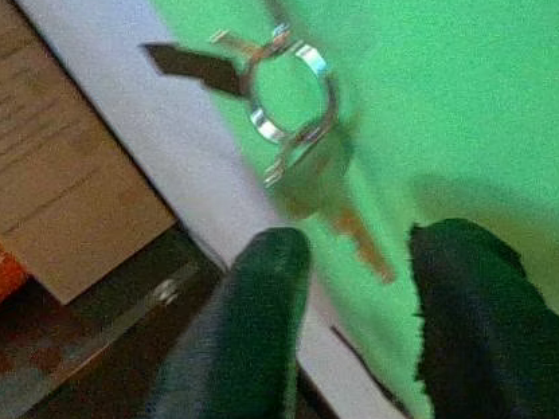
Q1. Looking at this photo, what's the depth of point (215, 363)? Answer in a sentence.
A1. I'd say 0.064 m.

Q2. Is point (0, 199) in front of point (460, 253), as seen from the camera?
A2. no

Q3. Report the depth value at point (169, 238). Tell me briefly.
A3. Maybe 0.634 m.

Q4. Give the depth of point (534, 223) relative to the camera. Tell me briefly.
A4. About 0.090 m.

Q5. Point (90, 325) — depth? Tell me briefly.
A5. Depth: 0.591 m.

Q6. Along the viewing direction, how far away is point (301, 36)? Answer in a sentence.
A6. It's about 0.111 m away.

